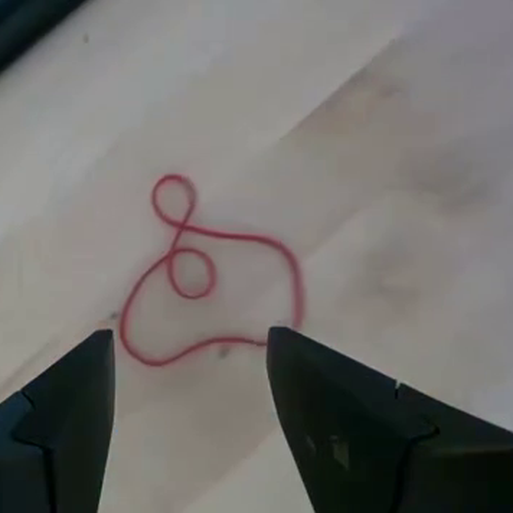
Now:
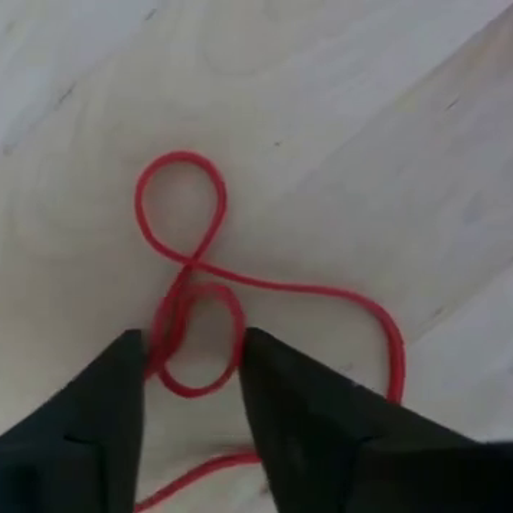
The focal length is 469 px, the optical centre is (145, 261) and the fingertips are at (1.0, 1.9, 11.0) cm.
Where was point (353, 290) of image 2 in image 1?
[266, 236]
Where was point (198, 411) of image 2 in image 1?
[194, 309]
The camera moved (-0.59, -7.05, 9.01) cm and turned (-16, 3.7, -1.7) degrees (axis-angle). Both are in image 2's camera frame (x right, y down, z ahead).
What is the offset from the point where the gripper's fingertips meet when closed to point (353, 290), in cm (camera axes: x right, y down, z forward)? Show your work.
In image 1: (266, 236)
Lens distortion: small
Without the rotation = (266, 236) rotated by (16, -3.7, 1.7) degrees = (242, 104)
Parallax in y = 104 - 290 = -186 px
Pixels from centre = 104 - 261 = -157 px
Depth = (focal length * move down - pixels from centre * move ahead) / parallax = (469 * (-7.05) - (-157) * 9.01) / (-186) = (-3306.45 - (-1414.57)) / (-186) = -1891.88 / (-186) = 10.2 cm
Right of the camera = (x - centre x) * depth / focal length = (353 - 145) * 10.2 / 469 = 4.5 cm
Down from the camera = (y - centre y) * depth / focal length = (290 - 261) * 10.2 / 469 = 0.6 cm
From the fingertips = (right, down, depth) - fingertips = (4.5, 0.6, 10.2) - (1.0, 1.9, 11.0) = (3.5, -1.3, -0.8) cm
If I closed now, would that point be between the fingertips? maybe
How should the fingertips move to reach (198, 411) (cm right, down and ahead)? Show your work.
In image 1: (194, 309)
Lens distortion: small
Without the rotation = (194, 309) rotated by (16, -3.7, 1.7) degrees = (164, 178)
Parallax in y = 178 - 411 = -233 px
Pixels from centre = 178 - 261 = -83 px
Depth = (focal length * move down - pixels from centre * move ahead) / parallax = (469 * (-7.05) - (-83) * 9.01) / (-233) = (-3306.45 - (-747.83)) / (-233) = -2558.62 / (-233) = 11.0 cm
Right of the camera = (x - centre x) * depth / focal length = (198 - 145) * 11.0 / 469 = 1.2 cm
Down from the camera = (y - centre y) * depth / focal length = (411 - 261) * 11.0 / 469 = 3.5 cm
From the fingertips = (right, down, depth) - fingertips = (1.2, 3.5, 11.0) - (1.0, 1.9, 11.0) = (0.2, 1.6, 0.0) cm
If I closed now, would that point be between the fingertips? maybe
